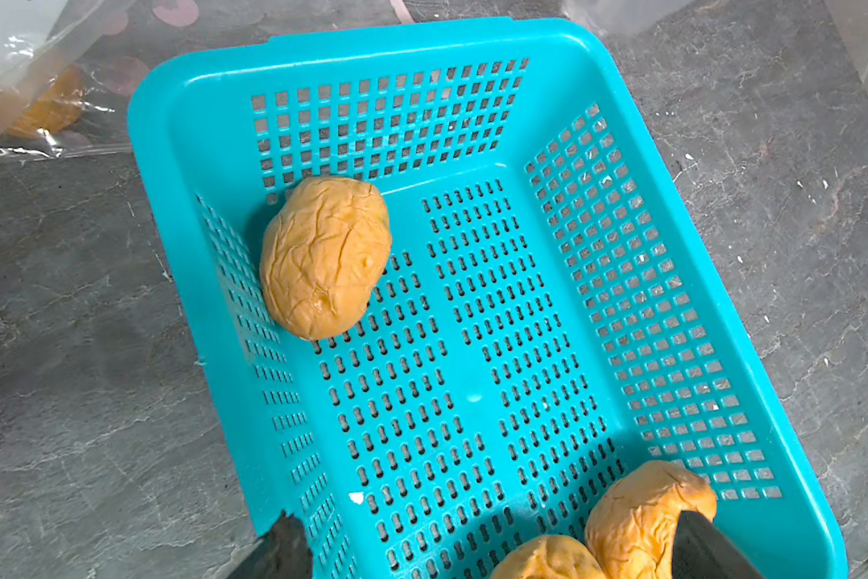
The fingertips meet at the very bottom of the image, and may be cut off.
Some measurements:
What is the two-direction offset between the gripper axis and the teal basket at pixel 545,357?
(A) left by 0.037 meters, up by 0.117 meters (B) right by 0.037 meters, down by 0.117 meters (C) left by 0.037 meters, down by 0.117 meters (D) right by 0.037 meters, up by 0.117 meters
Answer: (B)
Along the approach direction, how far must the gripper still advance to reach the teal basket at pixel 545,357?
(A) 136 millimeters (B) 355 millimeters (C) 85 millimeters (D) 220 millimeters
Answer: (D)
